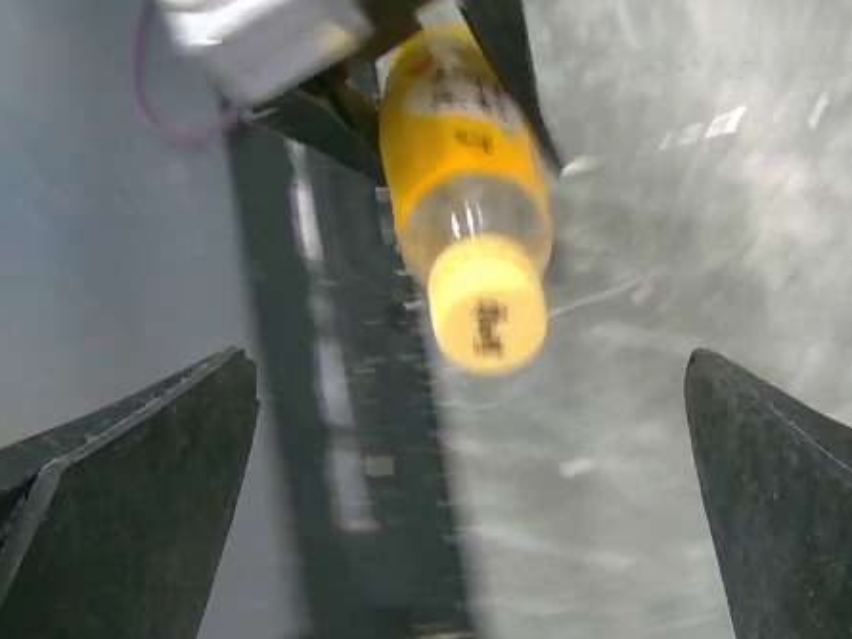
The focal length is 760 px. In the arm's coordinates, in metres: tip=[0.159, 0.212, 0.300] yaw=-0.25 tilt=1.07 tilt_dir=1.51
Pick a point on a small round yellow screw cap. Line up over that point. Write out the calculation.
Small round yellow screw cap: pixel (487, 322)
Spot straight below the gripper: (662, 386)
Error right in the image: about -0.009 m
Error up in the image: about 0.012 m
Image right, in the arm's axes = (cos(yaw), sin(yaw)) = (cos(-0.25), sin(-0.25)) = (0.969, -0.247)
Image up, in the arm's axes = (-sin(yaw), cos(yaw)) = (0.247, 0.969)
Move = error right * image right + error up * image up = -0.009 * (0.969, -0.247) + 0.012 * (0.247, 0.969) = (-0.006, 0.014) m
Target = tip + move = (0.159, 0.212) + (-0.006, 0.014) = (0.153, 0.226) m
Distance to move = sqrt((-0.006)^2 + 0.014^2) = 0.015 m
Lined up before moving (within 0.02 m)? 0.015 < 0.02, so yes
